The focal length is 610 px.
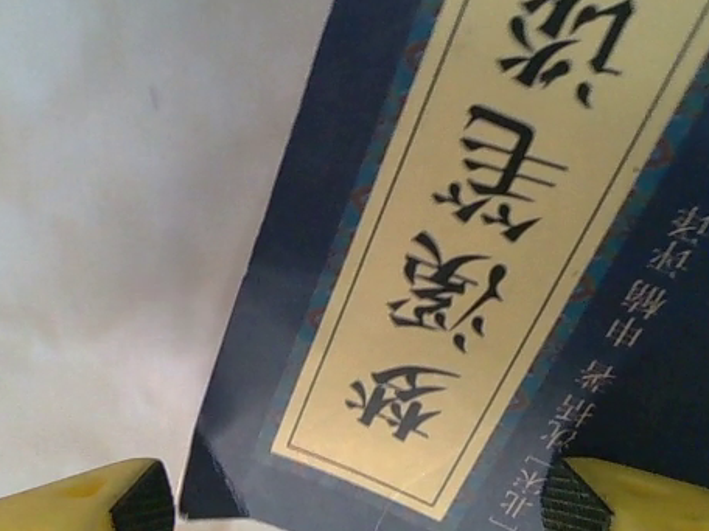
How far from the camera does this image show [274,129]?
0.096 metres

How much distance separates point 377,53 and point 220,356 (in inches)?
2.30

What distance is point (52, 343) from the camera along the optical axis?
4.85 inches

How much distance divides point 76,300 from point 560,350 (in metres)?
0.089

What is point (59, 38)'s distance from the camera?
0.334 feet

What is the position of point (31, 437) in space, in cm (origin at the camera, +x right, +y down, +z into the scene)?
(-7.0, 3.7, 13.3)

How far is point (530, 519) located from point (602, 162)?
2.21 inches

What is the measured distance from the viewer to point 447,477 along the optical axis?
0.095m

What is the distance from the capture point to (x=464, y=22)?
73 millimetres

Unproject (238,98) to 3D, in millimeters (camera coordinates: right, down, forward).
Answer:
(-18, -26, 96)

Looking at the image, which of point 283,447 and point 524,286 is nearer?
point 524,286

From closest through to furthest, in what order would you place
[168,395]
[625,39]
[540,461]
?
[625,39], [540,461], [168,395]

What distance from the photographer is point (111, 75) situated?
0.332 feet

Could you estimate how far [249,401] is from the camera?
0.102m

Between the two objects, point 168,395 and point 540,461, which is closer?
point 540,461

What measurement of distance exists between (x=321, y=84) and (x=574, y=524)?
0.072 m

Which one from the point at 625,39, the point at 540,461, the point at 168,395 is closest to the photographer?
the point at 625,39

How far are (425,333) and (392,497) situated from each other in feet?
0.100

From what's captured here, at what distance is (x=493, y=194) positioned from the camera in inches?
3.07

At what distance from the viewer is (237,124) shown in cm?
9.7

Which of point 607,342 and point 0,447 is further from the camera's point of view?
point 0,447

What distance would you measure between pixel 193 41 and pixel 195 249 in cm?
3.4

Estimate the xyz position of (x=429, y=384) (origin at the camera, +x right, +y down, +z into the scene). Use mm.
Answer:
(11, 17, 89)
